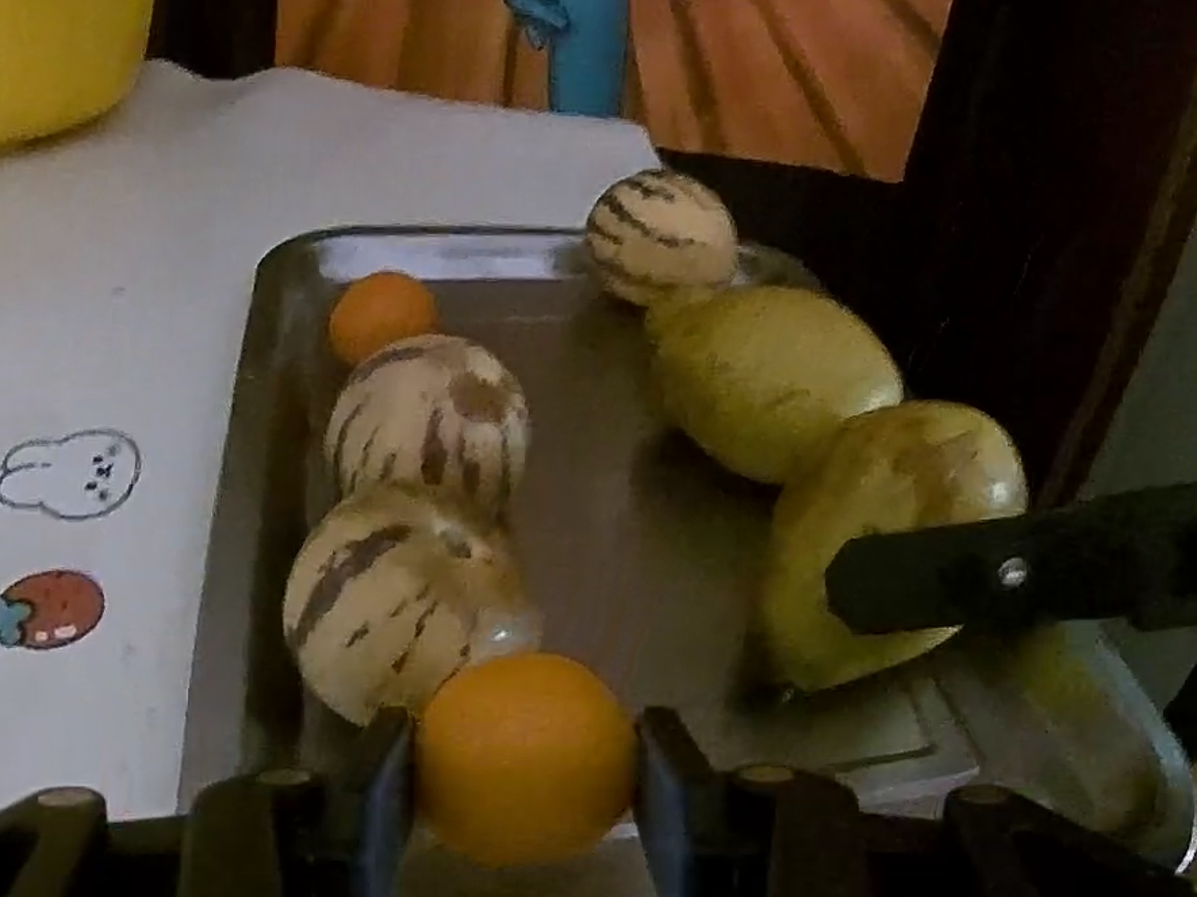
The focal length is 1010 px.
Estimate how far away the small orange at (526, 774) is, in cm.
13.9
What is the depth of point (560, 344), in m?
0.335
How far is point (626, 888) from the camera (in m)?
0.169
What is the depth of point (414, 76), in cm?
80.5
